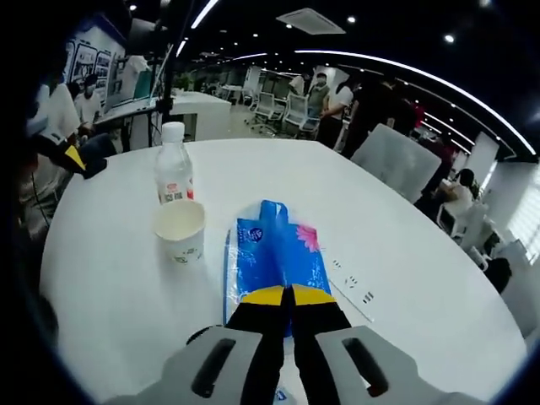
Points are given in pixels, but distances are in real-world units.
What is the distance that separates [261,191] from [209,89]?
568.5cm

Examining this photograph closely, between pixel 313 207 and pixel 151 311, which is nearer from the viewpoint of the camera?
pixel 151 311

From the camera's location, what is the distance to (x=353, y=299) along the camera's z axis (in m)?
0.260

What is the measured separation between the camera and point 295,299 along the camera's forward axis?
9.6 centimetres

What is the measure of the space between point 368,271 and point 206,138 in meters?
2.182

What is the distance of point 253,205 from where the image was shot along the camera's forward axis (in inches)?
15.49

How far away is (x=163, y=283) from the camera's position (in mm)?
199

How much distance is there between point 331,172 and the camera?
2.225 ft

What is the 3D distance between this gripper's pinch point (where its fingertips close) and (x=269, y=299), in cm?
3.8

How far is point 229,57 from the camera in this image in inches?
152.96

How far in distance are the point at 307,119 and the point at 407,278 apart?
307.2cm

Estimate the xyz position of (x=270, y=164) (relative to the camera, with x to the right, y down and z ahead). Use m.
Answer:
(-0.046, -0.139, 0.585)

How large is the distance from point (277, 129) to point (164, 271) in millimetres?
3895

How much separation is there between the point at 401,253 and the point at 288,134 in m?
3.405

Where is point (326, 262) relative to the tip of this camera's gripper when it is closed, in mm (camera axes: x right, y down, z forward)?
(68, 49, 186)

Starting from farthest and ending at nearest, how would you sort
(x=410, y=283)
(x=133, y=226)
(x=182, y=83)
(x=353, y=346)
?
(x=182, y=83)
(x=410, y=283)
(x=133, y=226)
(x=353, y=346)

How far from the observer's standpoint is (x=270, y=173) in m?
0.538

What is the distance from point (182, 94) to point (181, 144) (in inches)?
112.96

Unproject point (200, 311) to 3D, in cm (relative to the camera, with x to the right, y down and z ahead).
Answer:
(-11.0, 13.8, 18.8)

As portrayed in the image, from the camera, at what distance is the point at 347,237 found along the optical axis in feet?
1.270

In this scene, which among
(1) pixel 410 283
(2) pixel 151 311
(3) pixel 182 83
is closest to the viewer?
(2) pixel 151 311

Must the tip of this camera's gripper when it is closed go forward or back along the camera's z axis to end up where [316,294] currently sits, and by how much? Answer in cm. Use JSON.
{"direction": "back", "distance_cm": 2.8}

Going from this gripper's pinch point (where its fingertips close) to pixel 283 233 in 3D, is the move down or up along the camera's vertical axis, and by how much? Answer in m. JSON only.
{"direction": "up", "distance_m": 0.028}

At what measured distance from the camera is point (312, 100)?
2921 millimetres

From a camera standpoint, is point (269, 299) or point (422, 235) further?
point (422, 235)

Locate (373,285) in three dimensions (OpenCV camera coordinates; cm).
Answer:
(17.1, 15.2, 29.0)

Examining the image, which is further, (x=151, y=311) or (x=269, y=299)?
(x=151, y=311)
